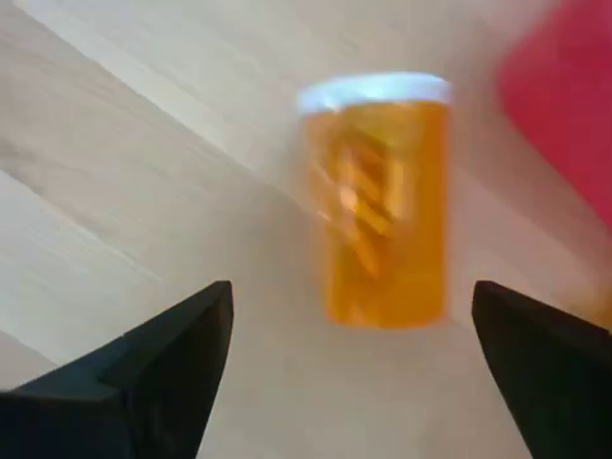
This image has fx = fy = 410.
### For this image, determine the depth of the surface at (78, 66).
14.5 centimetres.

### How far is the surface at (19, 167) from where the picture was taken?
14.6 centimetres.

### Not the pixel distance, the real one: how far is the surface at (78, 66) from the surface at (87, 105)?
1.3 centimetres.

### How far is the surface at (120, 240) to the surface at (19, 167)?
4.2 centimetres.

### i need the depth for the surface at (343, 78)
14.5 centimetres.

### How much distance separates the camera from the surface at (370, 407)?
15.1 centimetres.

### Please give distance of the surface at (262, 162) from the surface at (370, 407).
9.8 centimetres.

